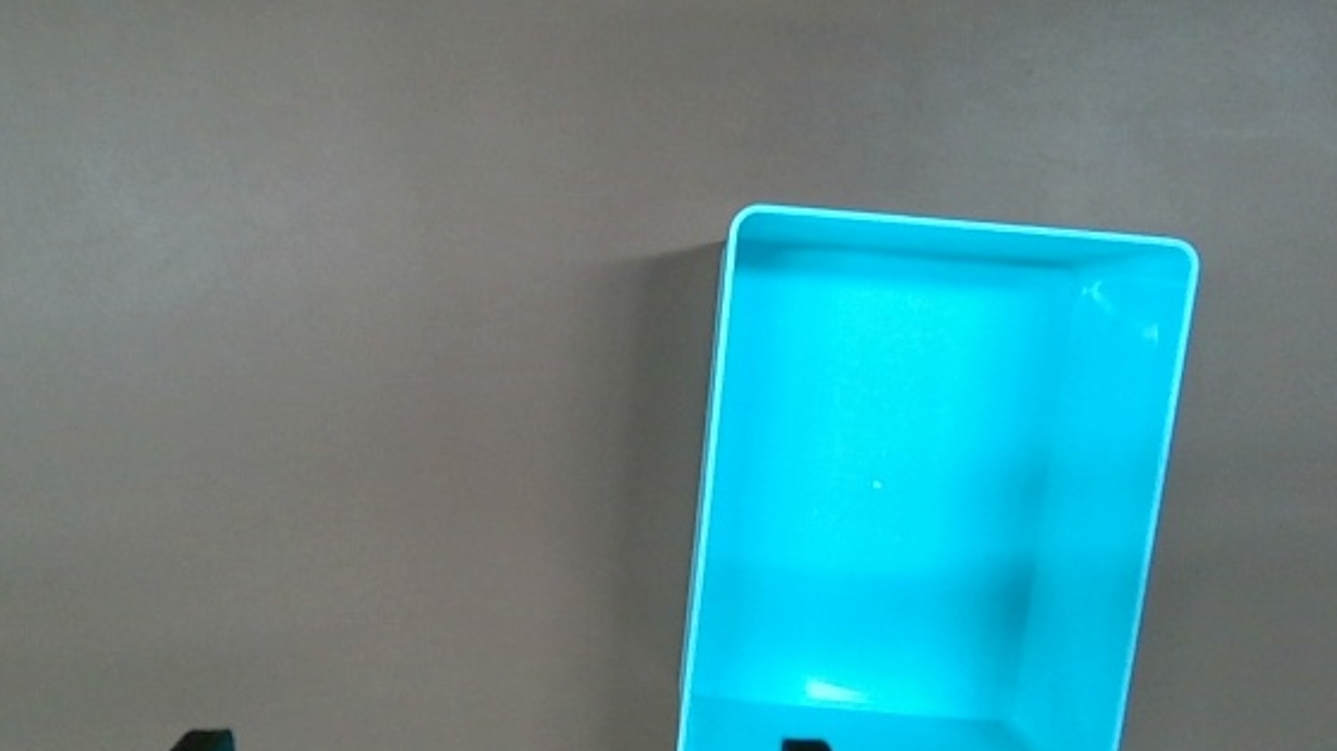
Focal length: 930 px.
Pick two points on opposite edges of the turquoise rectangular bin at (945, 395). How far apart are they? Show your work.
Real size: about 24.9 cm
Edges: (703, 491), (1150, 535)
Apparent size = sqrt((1150 - 703)^2 + (535 - 491)^2) = 449 px
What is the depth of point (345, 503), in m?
0.599
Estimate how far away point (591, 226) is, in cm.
57.2
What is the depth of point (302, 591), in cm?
60.8
